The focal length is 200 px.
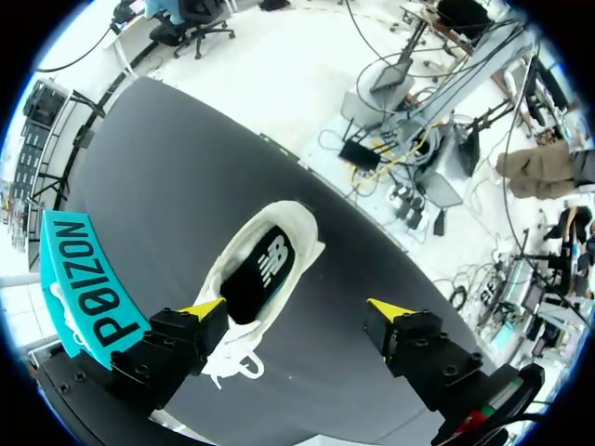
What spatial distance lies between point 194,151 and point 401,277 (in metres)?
0.385

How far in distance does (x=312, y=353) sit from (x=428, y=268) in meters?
1.065

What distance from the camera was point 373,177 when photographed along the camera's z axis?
2.946 ft

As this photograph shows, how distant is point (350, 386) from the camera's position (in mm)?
254

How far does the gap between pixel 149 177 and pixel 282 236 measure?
286 millimetres

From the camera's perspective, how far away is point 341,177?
92.6 cm

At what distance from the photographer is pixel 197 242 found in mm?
272

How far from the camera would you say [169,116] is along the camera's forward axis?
0.935 feet

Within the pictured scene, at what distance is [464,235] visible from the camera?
0.990 m

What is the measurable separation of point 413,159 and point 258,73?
1.189m

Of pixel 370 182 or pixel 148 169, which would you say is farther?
pixel 370 182

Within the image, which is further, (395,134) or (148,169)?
(395,134)

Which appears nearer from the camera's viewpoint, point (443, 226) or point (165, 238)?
point (165, 238)

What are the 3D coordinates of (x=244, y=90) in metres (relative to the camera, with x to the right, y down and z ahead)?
(-0.368, -0.952, 1.081)

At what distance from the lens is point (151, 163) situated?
0.282m

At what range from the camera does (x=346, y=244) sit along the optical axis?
0.265 meters

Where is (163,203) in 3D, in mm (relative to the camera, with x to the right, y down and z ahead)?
(-231, -41, 277)

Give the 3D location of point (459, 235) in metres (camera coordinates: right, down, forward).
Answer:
(1.086, 0.051, 0.991)

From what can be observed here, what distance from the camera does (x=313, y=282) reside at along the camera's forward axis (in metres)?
0.264

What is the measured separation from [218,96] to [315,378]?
1.582m

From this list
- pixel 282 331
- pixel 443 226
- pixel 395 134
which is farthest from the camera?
pixel 443 226

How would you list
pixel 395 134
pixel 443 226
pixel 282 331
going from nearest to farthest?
1. pixel 282 331
2. pixel 395 134
3. pixel 443 226

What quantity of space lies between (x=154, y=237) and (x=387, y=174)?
0.979 metres
